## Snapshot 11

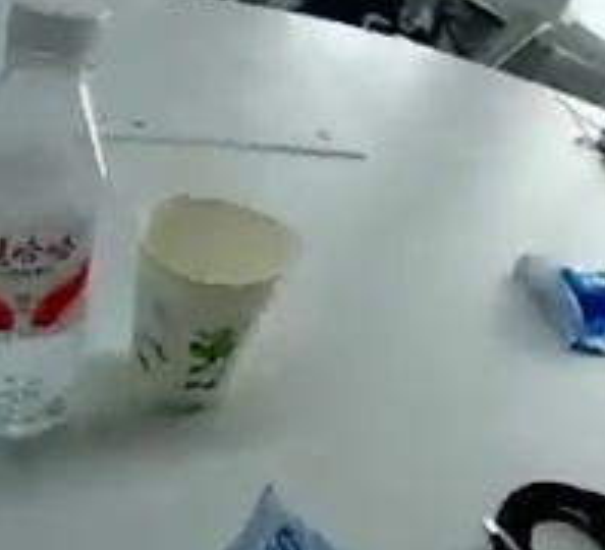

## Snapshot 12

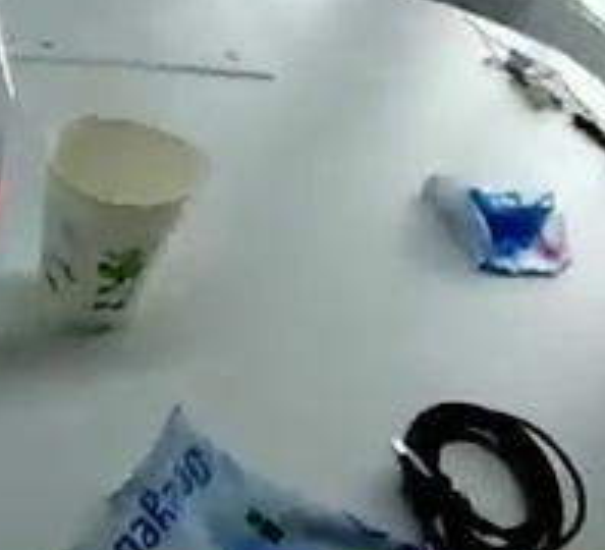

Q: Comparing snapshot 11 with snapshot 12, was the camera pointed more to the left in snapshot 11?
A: yes
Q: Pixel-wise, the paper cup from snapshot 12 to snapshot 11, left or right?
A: right
